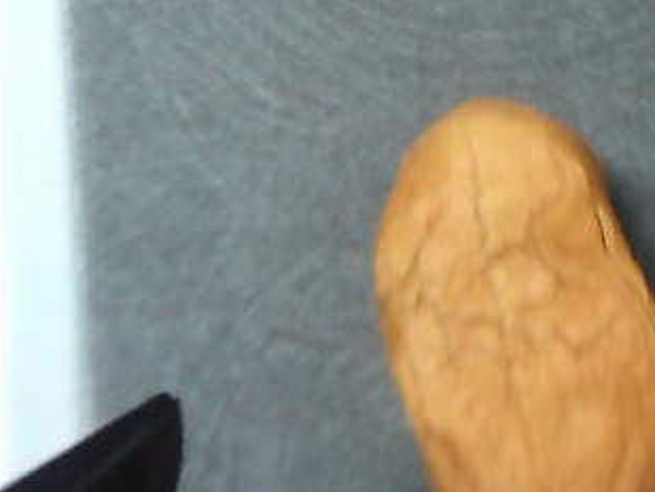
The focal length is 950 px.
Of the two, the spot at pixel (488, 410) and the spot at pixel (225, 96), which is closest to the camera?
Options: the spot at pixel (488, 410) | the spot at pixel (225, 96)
the spot at pixel (488, 410)

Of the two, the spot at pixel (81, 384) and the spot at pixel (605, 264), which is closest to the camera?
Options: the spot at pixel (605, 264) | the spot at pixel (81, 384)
the spot at pixel (605, 264)

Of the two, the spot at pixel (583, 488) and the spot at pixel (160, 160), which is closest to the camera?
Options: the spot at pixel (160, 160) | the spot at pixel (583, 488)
the spot at pixel (583, 488)

